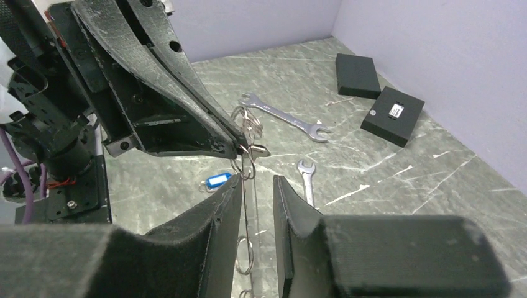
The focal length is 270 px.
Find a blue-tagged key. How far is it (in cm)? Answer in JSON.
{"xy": [206, 186], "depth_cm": 47.3}
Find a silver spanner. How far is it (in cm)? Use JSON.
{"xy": [249, 102], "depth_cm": 62.6}
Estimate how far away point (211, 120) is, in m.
0.152
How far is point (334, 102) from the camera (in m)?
0.656
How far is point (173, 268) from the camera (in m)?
0.051
